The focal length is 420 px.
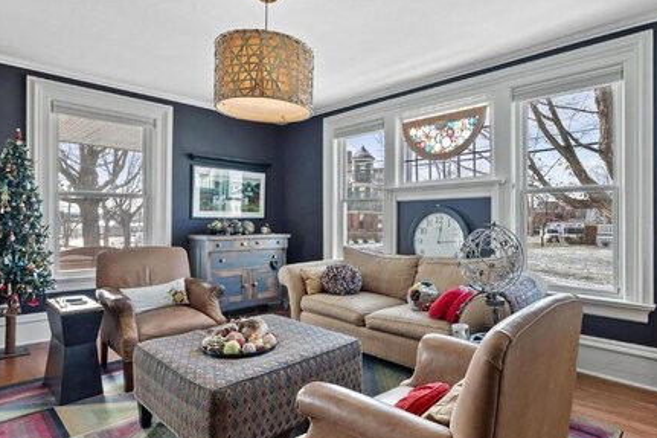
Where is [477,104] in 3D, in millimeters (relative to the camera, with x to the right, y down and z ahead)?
(1386, -1052, 3740)

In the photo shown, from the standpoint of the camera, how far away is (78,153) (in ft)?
14.3

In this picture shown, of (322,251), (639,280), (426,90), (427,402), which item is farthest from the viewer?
(322,251)

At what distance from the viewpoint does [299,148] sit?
5.57 m

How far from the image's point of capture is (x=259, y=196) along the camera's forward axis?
5.64m

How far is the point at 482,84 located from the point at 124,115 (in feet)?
11.8

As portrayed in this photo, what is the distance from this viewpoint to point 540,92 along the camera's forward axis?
326cm

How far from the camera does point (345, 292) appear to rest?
378cm

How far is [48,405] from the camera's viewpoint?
273cm

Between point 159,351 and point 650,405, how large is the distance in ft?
9.71

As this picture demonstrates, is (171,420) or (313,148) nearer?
(171,420)

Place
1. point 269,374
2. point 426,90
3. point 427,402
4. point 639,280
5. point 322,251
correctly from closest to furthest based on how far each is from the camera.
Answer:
point 427,402, point 269,374, point 639,280, point 426,90, point 322,251

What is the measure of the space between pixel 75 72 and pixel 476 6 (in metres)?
3.70

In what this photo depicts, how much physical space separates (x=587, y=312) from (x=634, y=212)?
81 centimetres

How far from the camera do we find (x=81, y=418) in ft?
8.30

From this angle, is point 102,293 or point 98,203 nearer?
point 102,293

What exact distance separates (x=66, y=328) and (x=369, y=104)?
3.49m

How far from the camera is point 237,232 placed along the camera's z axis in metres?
5.12

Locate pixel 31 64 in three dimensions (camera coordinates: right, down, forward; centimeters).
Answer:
(-266, -139, 401)

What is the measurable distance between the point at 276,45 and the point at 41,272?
9.66 ft

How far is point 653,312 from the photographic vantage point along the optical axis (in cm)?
269

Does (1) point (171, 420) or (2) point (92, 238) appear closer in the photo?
(1) point (171, 420)

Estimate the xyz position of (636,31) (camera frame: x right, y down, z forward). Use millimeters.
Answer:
(2172, -1320, 2776)
